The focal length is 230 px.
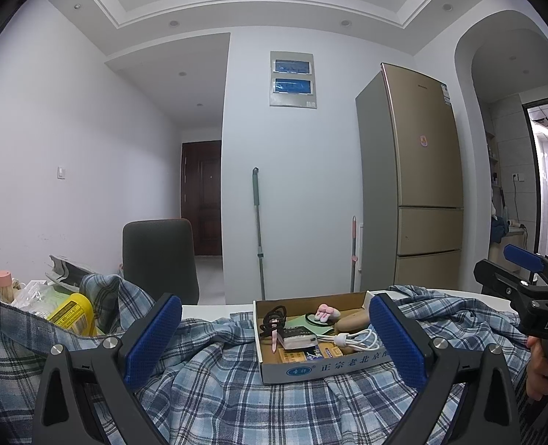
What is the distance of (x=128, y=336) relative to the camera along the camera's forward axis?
0.221 ft

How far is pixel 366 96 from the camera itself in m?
1.22

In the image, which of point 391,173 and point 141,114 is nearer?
point 391,173

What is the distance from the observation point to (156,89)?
219.3 centimetres

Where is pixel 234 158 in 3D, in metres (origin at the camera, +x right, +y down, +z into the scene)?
(-0.261, -0.422, 1.425)

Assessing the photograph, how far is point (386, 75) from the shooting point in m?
0.93

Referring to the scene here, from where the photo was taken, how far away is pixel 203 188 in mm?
3982

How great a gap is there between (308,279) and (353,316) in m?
1.19

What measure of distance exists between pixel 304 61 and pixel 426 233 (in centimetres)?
145.5

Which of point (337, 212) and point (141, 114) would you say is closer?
point (337, 212)

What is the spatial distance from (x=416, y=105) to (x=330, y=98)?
0.66m

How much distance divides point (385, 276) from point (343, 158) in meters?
0.82

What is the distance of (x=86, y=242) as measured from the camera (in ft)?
4.73

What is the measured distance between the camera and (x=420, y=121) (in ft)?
3.13

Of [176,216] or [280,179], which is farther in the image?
[176,216]

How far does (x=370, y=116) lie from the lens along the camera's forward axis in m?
1.23

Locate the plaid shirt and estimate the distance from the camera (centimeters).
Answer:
(217, 396), 20.0 centimeters

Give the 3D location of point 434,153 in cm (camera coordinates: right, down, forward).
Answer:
(87.3, -38.3, 96.8)
